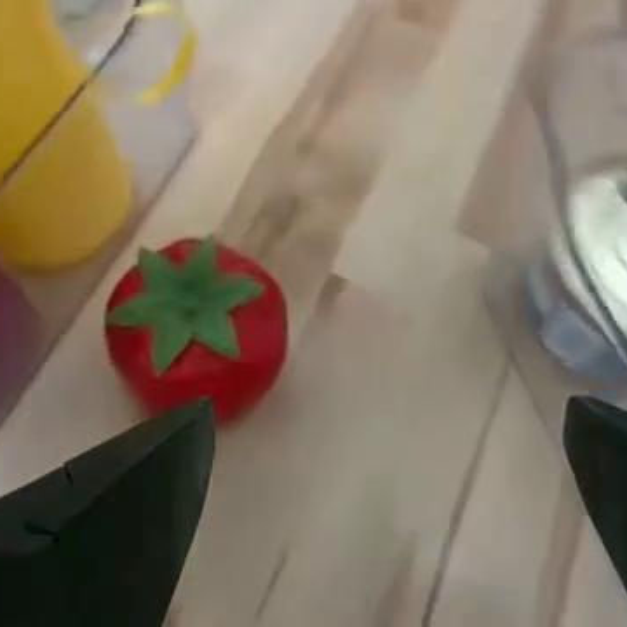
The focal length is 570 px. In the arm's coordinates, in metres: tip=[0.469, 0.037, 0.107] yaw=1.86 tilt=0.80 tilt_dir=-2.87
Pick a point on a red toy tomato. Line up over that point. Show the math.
Red toy tomato: at (195, 307)
Spot straight below the gripper: (363, 501)
Error right in the picture ~ -0.056 m
Error up in the picture ~ 0.051 m
Picture right, in the arm's axes = (cos(yaw), sin(yaw)) = (cos(1.86), sin(1.86)) = (-0.285, 0.958)
Picture up, in the arm's axes = (-sin(yaw), cos(yaw)) = (-0.958, -0.285)
Move = error right * picture right + error up * picture up = -0.056 * (-0.285, 0.958) + 0.051 * (-0.958, -0.285) = (-0.033, -0.068) m
New position = tip + move = (0.469, 0.037) + (-0.033, -0.068) = (0.436, -0.031) m
Distance to move = sqrt((-0.033)**2 + (-0.068)**2) = 0.076 m
Lined up before moving (within 0.02 m)? 0.076 >= 0.02, so no
